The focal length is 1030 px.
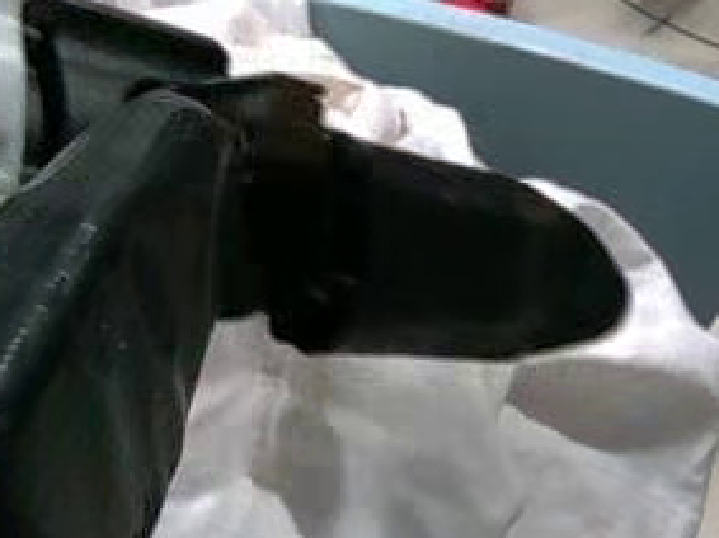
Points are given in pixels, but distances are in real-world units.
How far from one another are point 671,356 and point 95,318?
0.260 metres

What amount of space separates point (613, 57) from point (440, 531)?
29.6 centimetres

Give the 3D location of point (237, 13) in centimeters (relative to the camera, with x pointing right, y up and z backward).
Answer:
(-5.2, 10.9, -44.0)

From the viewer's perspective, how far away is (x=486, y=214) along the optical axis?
163 mm

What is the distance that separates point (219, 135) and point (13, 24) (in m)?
0.061

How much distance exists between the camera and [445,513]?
24.4 cm

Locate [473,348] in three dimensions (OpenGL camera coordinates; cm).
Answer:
(1.9, -1.3, -17.6)

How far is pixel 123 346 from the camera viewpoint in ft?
0.246

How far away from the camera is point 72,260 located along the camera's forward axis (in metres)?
0.071

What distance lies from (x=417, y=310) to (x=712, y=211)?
0.374 meters

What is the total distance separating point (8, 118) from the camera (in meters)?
0.137

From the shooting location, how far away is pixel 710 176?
48.4 centimetres

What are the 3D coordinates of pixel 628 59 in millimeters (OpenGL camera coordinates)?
(127, 99, -473)

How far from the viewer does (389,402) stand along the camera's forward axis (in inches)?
9.51

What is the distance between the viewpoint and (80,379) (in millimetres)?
69

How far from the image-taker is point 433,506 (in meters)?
0.244
